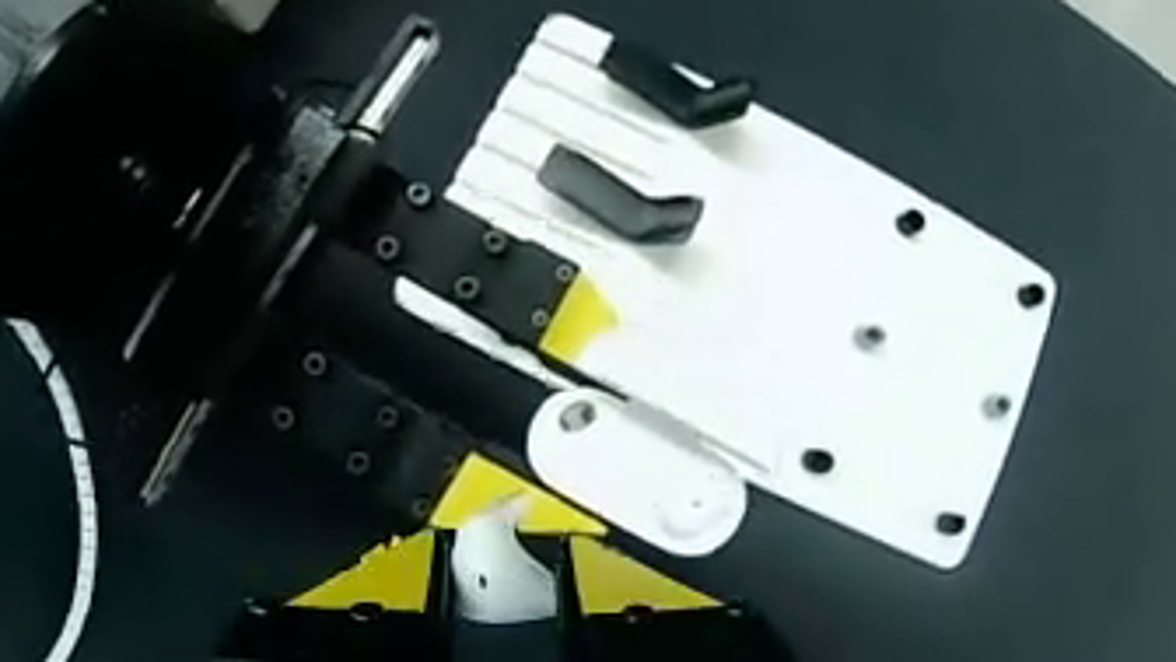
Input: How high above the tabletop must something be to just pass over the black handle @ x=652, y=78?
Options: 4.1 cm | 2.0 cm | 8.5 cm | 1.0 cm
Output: 4.1 cm
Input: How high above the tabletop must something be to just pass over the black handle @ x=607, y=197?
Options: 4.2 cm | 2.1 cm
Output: 4.2 cm
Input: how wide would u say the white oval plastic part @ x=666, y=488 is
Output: 2.3 cm
